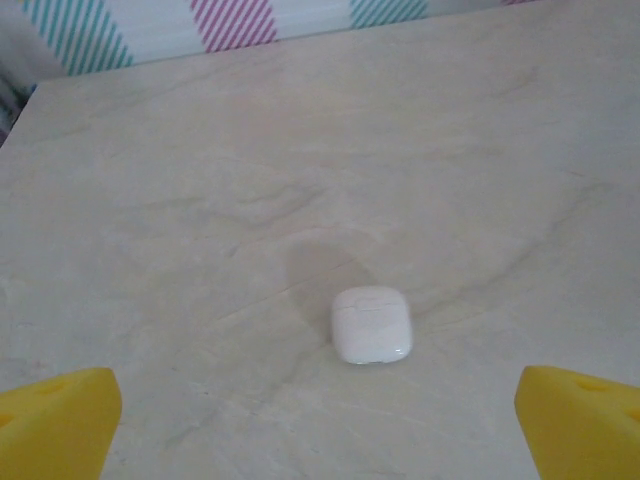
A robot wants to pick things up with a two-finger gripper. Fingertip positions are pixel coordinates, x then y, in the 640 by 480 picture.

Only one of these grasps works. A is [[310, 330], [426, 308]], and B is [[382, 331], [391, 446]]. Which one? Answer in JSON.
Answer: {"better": "A", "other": "finger_hits_object"}

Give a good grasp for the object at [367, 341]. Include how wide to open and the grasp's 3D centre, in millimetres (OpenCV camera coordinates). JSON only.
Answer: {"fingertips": [[315, 332], [428, 324]], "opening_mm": 67, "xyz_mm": [34, 52, 234]}

